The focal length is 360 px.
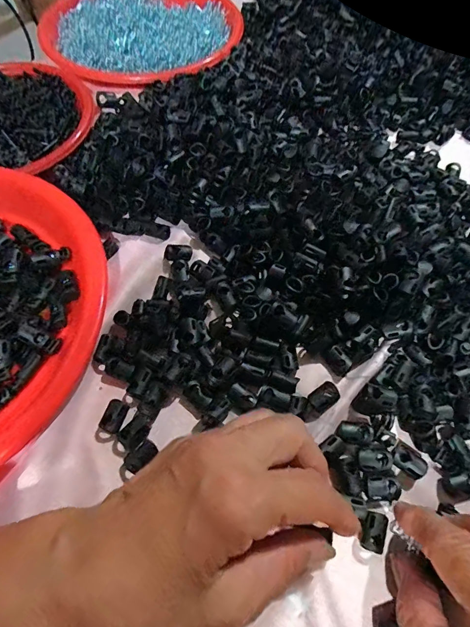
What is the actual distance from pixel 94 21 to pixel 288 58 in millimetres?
228

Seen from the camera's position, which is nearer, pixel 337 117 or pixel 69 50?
pixel 337 117

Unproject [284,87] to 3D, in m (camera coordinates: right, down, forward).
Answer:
(0.049, -0.223, 0.348)

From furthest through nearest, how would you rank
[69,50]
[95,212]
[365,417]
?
[69,50] > [95,212] > [365,417]

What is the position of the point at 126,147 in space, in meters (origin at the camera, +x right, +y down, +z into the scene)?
(-0.093, -0.143, 0.307)

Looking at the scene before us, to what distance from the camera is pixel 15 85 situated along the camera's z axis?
0.34 meters

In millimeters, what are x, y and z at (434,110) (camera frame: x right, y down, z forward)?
(202, -205, 352)

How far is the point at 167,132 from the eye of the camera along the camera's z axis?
0.963 feet

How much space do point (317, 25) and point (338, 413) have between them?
39.5 centimetres

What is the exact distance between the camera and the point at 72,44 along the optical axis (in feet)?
1.28

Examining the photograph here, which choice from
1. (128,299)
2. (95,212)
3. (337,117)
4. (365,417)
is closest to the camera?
(365,417)

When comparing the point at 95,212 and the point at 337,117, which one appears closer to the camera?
the point at 95,212

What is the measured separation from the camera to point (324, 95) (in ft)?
1.13

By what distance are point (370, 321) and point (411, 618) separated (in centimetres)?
16.1

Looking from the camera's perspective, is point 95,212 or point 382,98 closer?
point 95,212

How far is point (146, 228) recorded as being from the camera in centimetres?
29.6

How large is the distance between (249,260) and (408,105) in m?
0.25

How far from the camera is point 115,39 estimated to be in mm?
383

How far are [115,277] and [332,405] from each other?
0.18 meters

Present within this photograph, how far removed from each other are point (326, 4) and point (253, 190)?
26.4 centimetres

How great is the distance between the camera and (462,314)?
24.0cm

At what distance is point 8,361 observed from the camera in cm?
23.9

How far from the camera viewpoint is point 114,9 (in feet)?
1.33
